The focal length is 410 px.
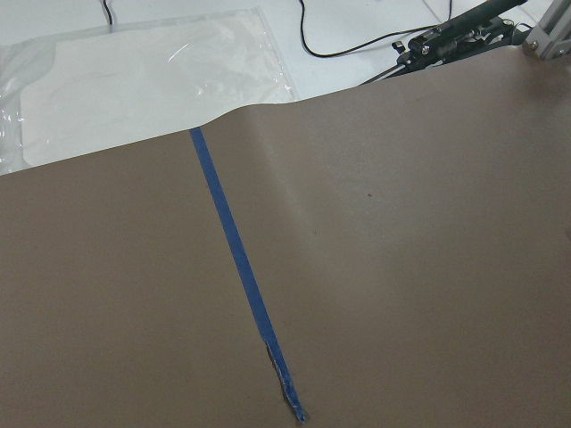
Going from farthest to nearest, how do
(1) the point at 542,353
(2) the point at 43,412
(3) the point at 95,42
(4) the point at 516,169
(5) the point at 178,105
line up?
(3) the point at 95,42
(5) the point at 178,105
(4) the point at 516,169
(1) the point at 542,353
(2) the point at 43,412

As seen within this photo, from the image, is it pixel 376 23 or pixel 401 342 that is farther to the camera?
pixel 376 23

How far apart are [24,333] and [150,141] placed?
0.587 feet

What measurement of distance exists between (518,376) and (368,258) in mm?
132

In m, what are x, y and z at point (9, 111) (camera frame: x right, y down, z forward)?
(-0.333, -0.126, 0.498)

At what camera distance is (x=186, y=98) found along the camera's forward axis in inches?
20.80

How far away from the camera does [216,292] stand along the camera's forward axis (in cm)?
30.8

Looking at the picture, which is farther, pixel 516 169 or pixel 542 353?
pixel 516 169

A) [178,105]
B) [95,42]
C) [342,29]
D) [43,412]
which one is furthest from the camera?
[342,29]

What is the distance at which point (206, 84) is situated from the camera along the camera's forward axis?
54.2cm

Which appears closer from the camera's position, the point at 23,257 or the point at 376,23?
the point at 23,257

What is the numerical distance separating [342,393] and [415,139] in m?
0.232

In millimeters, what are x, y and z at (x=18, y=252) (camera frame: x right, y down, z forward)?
(-203, 28, 314)

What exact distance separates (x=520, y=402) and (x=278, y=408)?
16.6 cm

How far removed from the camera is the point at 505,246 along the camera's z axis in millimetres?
338

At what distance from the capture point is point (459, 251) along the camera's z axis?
1.096ft

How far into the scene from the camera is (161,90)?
20.91 inches

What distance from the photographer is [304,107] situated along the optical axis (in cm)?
39.4

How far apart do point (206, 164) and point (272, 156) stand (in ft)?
0.189

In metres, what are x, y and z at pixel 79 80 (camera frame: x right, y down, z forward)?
(-0.263, -0.173, 0.528)

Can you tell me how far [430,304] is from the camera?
1.023ft

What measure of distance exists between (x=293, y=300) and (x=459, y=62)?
1.019 feet

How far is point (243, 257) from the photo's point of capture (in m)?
0.321
